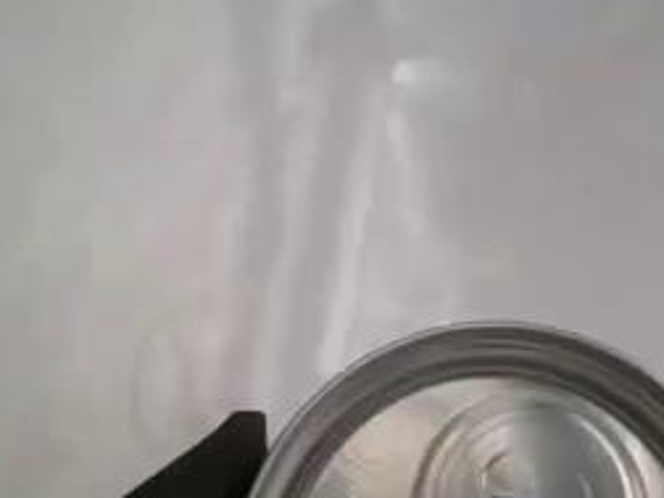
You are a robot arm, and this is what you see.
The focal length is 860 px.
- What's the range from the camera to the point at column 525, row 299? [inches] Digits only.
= 9.4
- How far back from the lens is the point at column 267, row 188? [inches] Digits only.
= 9.9
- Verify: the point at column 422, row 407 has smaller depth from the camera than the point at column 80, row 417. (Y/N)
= Y
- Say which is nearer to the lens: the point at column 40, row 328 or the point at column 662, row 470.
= point at column 662, row 470
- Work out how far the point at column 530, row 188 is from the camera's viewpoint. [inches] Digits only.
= 9.9
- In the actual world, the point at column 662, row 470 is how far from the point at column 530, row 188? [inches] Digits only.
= 6.9
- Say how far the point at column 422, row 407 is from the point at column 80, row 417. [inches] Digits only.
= 6.3
